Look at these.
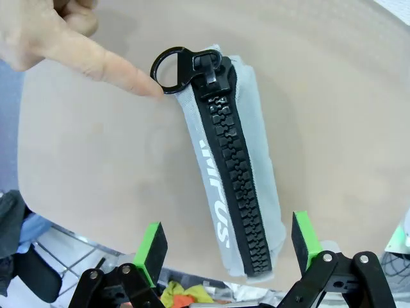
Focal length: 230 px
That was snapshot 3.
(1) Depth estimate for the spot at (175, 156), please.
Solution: 260 millimetres
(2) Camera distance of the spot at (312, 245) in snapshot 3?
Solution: 95 millimetres
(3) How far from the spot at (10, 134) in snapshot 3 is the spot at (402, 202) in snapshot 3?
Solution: 2002 millimetres
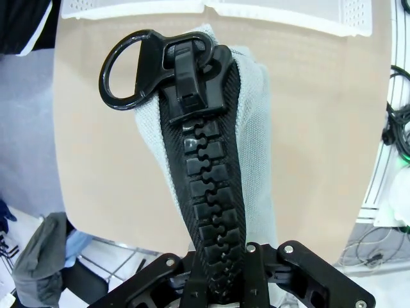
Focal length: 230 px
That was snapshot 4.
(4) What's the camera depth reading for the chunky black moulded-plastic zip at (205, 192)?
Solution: 81 millimetres
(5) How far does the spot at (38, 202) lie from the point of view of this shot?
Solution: 1699 millimetres
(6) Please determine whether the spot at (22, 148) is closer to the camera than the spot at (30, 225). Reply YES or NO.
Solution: YES
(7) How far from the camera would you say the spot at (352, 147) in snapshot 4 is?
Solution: 329 millimetres
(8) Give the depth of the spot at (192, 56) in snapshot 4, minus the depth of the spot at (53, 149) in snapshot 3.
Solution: -184 millimetres
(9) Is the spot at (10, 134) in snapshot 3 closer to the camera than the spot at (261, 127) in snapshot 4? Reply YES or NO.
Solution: NO
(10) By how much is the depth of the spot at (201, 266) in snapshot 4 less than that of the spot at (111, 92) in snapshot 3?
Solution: 154 millimetres
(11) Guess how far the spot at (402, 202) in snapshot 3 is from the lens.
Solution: 257 millimetres
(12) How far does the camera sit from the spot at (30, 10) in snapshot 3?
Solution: 88 millimetres
